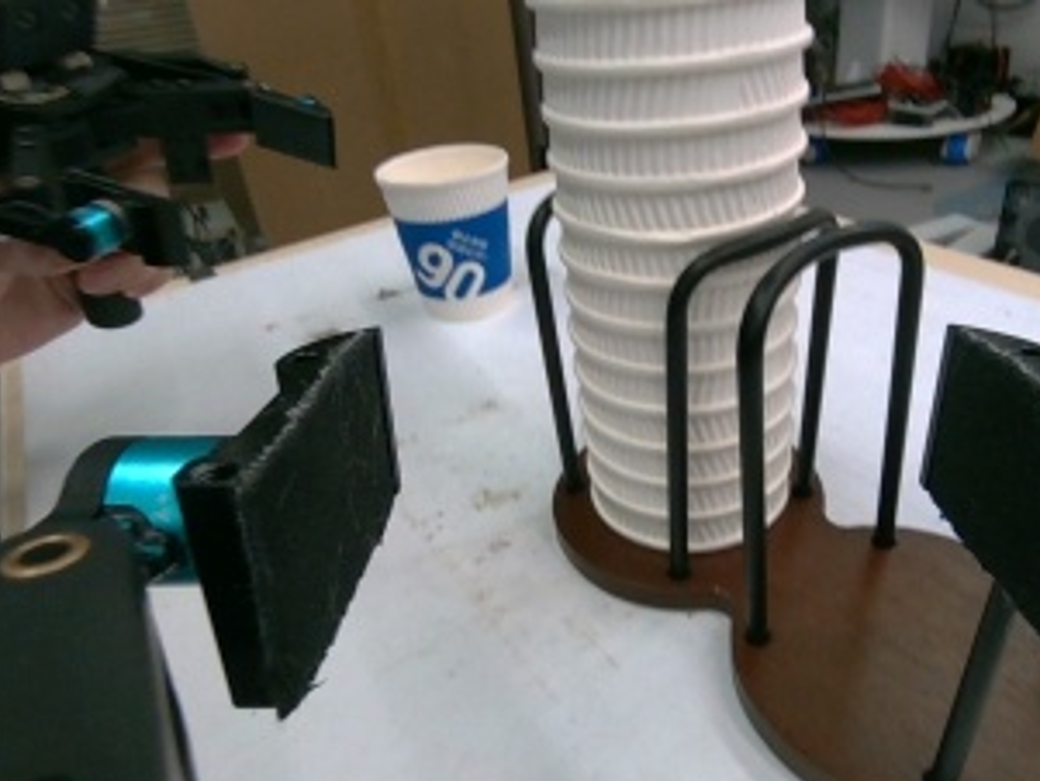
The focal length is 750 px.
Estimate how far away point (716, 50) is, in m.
0.184
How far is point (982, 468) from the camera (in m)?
0.100
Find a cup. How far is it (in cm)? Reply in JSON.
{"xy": [440, 198], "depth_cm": 42.7}
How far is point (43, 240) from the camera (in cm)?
23.1
